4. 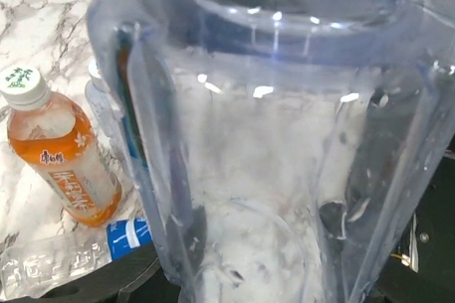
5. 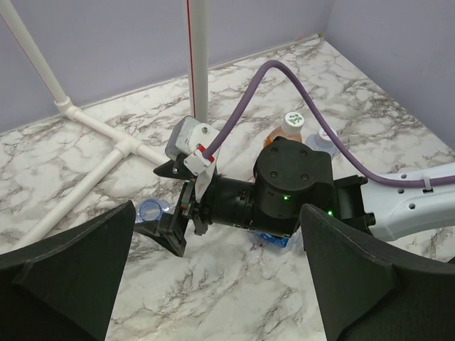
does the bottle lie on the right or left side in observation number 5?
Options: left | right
right

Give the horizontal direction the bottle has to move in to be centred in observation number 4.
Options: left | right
right

